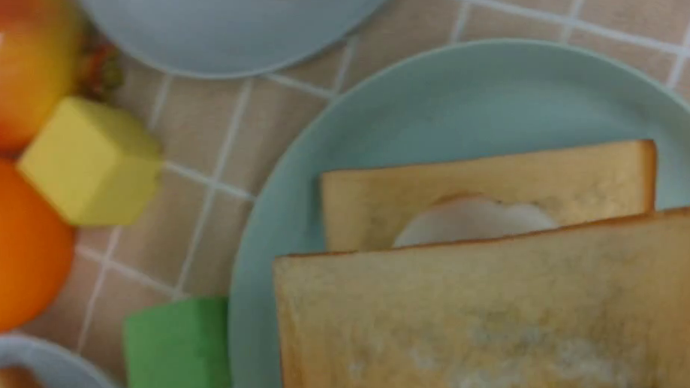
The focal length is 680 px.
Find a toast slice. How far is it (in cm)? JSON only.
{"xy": [479, 386], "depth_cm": 13.1}
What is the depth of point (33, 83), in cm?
26.6
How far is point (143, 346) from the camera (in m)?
0.256
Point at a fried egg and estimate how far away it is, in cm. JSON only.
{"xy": [471, 218], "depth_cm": 20.4}
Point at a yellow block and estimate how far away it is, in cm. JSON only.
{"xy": [93, 162], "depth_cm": 27.2}
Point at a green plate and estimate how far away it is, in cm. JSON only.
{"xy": [464, 93], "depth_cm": 24.4}
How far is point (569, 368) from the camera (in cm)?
12.0
